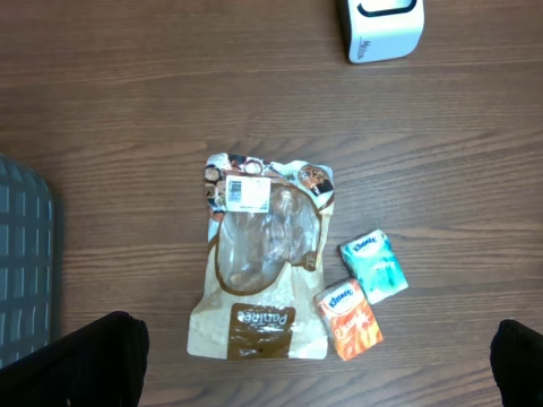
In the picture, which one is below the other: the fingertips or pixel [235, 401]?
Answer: pixel [235, 401]
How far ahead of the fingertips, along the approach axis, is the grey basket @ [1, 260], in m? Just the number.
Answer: 0.177
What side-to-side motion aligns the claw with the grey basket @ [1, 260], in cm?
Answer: left: 26.1
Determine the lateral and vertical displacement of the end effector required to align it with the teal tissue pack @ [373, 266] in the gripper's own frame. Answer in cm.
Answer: right: 6.2 / down: 17.2
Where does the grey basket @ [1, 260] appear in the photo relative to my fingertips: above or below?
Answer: above
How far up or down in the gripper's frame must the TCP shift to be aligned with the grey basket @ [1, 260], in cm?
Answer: down: 10.1
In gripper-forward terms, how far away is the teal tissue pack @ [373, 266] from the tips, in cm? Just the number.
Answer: 27.0
